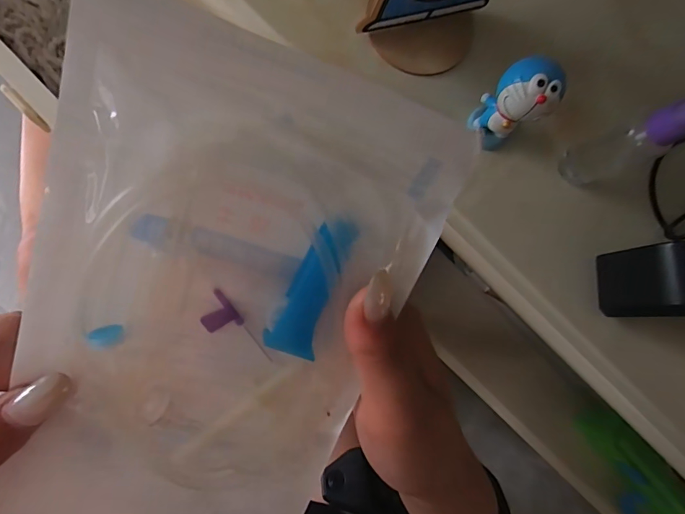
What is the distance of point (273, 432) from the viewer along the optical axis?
0.506ft

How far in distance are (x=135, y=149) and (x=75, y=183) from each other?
19 mm

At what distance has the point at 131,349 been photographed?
130mm

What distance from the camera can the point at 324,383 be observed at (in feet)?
0.50

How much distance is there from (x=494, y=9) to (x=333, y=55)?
14.5 cm

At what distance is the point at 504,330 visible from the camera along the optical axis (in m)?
0.69

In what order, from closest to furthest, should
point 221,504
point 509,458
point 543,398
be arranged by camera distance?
point 221,504
point 543,398
point 509,458

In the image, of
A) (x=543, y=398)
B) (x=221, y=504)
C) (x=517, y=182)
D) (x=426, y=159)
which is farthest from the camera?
(x=543, y=398)

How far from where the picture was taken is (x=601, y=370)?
345mm

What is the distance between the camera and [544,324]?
13.94 inches

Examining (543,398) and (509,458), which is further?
(509,458)

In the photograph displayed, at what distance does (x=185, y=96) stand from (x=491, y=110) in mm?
260

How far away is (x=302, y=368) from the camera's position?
0.494ft

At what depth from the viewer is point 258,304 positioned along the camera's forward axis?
0.468 ft

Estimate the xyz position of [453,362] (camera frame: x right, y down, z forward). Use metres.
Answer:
(0.190, 0.184, 0.723)

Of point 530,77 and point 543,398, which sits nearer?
point 530,77

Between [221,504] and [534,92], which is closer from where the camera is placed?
[221,504]

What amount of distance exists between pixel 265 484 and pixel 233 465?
0.02 meters

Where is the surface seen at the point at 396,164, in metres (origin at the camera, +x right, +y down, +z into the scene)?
(0.017, -0.029, 0.131)

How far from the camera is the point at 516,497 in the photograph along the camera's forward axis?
2.701 feet

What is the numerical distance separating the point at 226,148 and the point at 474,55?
296mm

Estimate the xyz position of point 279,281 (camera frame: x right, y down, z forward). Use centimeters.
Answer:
(-2.2, 0.9, 14.1)
